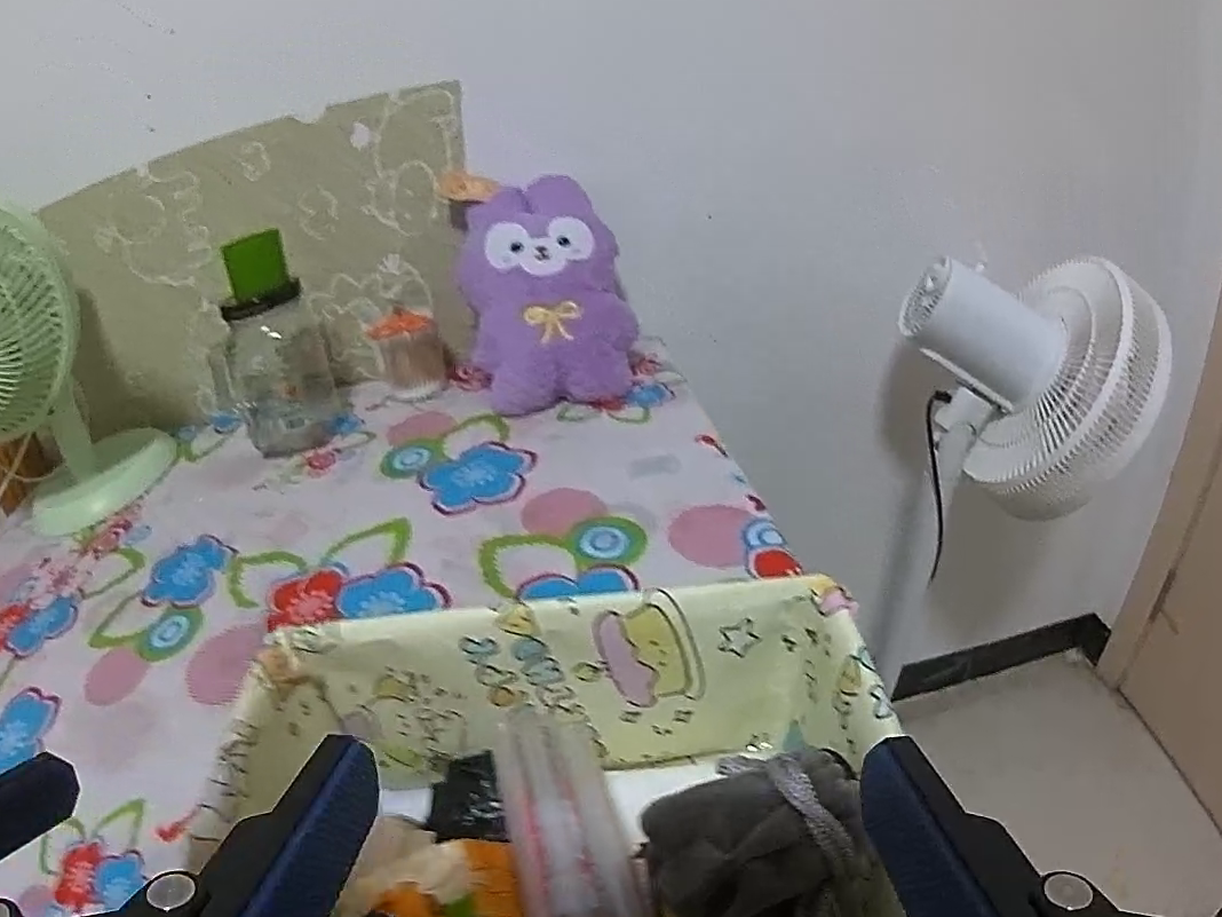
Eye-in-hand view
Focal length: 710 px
Q1. Copying the photo's arrangement of the plush toy and the desk fan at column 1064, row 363 onto a shelf, which side would the desk fan occupy, left or right?
1: left
2: right
A1. 2

Q2. Suppose a gust pushed the plush toy leftward in the camera's view. Would that bring it nearer to the desk fan side to side?
1: no
2: yes
A2. 1

